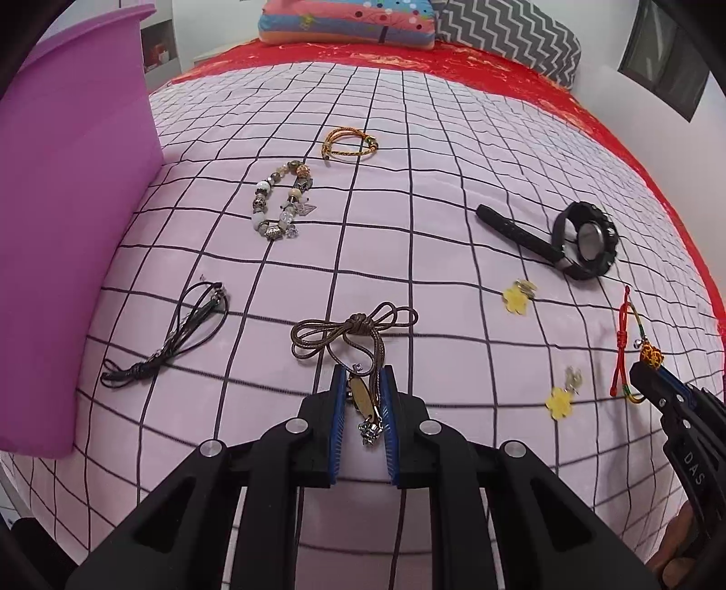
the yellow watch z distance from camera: not visible
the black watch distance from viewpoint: 0.206 metres
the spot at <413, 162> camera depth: 0.233 metres
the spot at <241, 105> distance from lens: 0.290 metres
